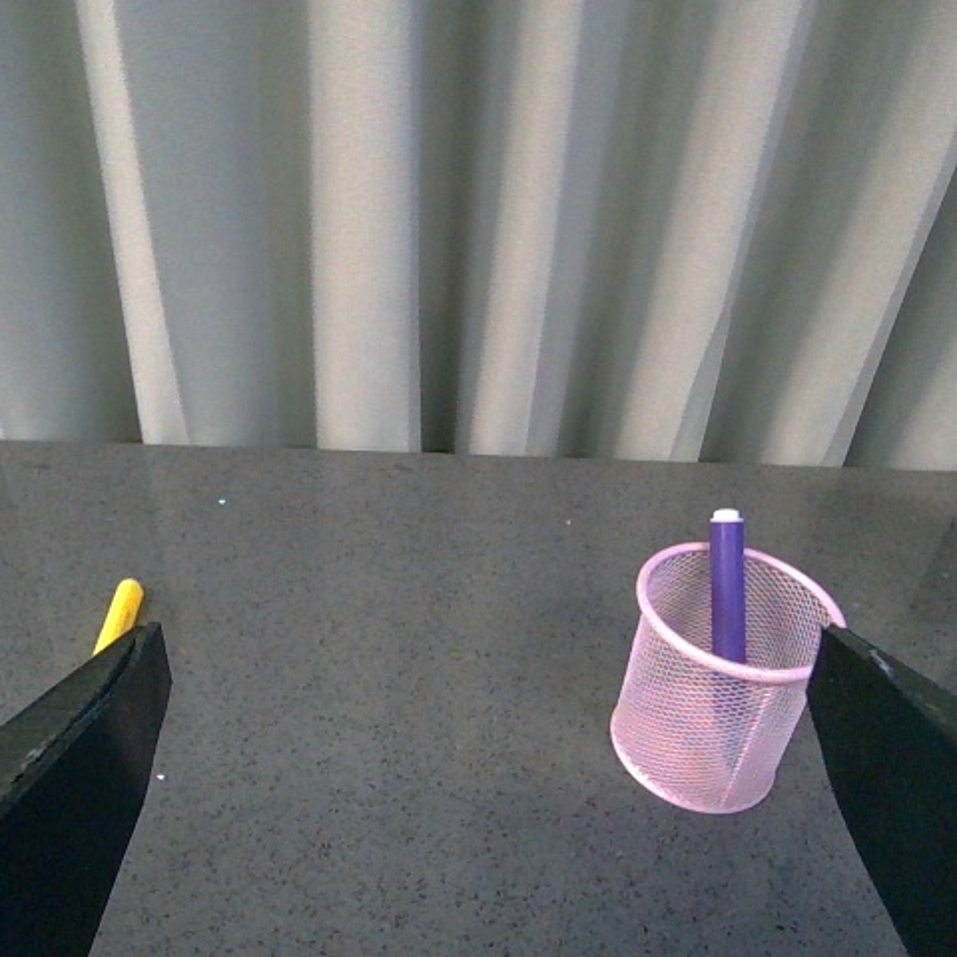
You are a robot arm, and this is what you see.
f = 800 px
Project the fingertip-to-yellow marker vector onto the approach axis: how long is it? roughly 11.6 inches
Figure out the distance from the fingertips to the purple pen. roughly 11.9 inches
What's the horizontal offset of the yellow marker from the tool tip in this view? 6.9 inches left
